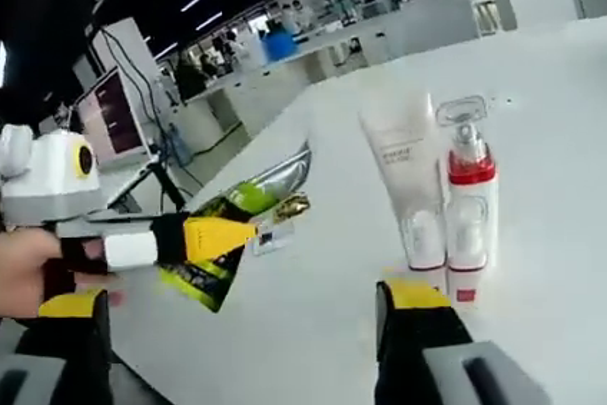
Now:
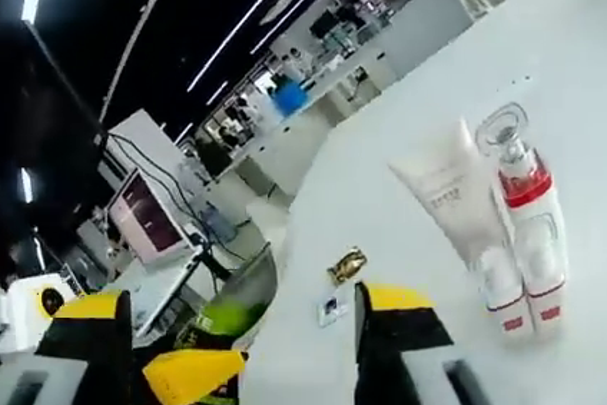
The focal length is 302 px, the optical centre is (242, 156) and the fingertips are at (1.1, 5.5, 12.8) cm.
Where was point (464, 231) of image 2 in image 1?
[405, 189]
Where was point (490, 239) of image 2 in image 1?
[426, 202]
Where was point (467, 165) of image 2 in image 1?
[423, 132]
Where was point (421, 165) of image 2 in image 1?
[383, 121]
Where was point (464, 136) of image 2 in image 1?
[427, 106]
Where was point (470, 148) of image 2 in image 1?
[429, 117]
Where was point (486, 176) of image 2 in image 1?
[437, 148]
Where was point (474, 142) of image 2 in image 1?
[434, 114]
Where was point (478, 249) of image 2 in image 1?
[413, 209]
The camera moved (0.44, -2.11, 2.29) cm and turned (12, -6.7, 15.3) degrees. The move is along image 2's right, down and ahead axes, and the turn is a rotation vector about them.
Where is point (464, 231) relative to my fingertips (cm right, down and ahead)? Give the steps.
In image 1: (405, 189)
Lens distortion: too large to triangulate
Estimated depth ≈ 16.4 cm
Right of the camera ≈ 15.5 cm
Down from the camera ≈ 5.2 cm
From the fingertips = (right, down, depth) − fingertips = (15.5, 5.2, 16.4) − (1.1, 5.5, 12.8) = (14.4, -0.3, 3.6) cm
Is that point where the fingertips would close? no
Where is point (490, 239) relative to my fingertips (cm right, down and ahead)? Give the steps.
In image 1: (426, 202)
Lens distortion: too large to triangulate
Estimated depth ≈ 15.5 cm
Right of the camera ≈ 17.7 cm
Down from the camera ≈ 6.0 cm
From the fingertips = (right, down, depth) − fingertips = (17.7, 6.0, 15.5) − (1.1, 5.5, 12.8) = (16.6, 0.5, 2.7) cm
Is that point where the fingertips would close? no
